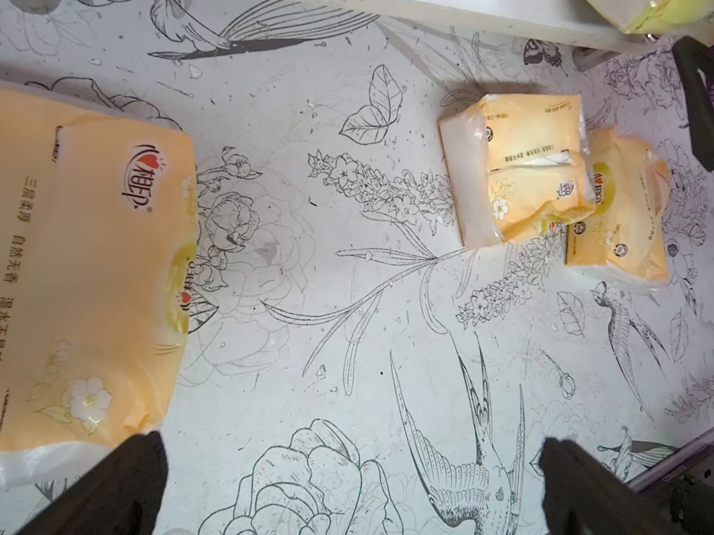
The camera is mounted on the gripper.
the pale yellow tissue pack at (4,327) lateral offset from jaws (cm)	left: 12.3
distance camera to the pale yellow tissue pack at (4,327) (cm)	14.1
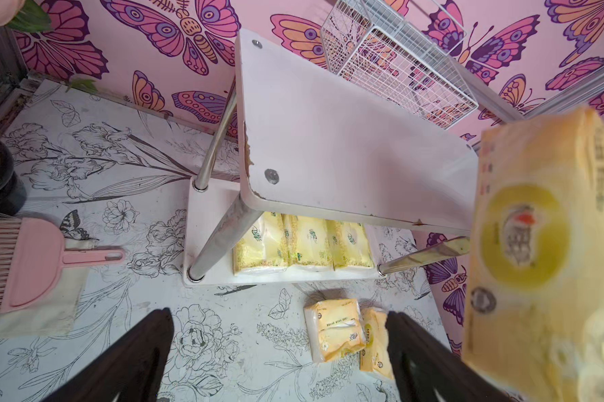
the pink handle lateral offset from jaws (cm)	left: 29.4
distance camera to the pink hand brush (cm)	32.0
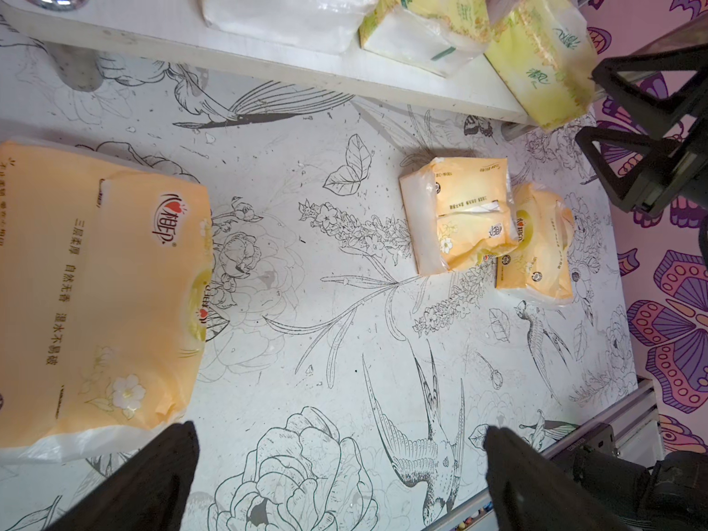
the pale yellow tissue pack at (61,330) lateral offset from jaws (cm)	left: 12.6
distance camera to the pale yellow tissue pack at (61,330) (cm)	13.8
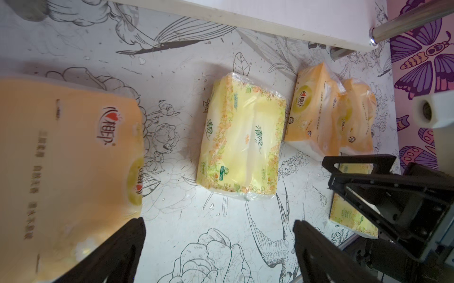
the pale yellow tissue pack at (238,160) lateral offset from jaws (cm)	right: 2.1
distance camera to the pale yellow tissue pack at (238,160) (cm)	18.1
